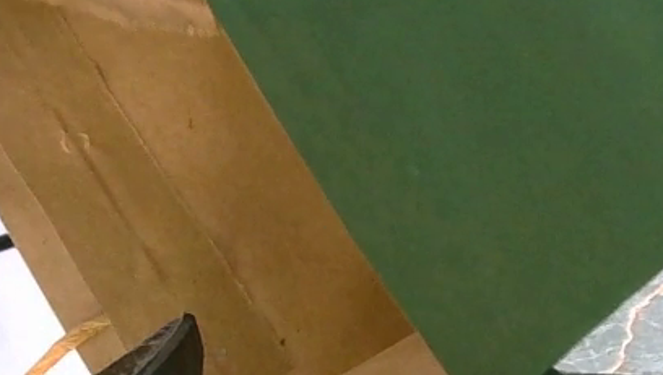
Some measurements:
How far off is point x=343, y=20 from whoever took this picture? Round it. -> 12 cm
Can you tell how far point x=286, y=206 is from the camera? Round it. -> 22 cm
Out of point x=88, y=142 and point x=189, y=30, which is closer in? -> point x=88, y=142
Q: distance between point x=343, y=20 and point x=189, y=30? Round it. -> 14 cm
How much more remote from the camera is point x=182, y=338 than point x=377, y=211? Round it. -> 2 cm
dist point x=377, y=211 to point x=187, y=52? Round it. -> 15 cm
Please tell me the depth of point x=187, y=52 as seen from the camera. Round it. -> 24 cm
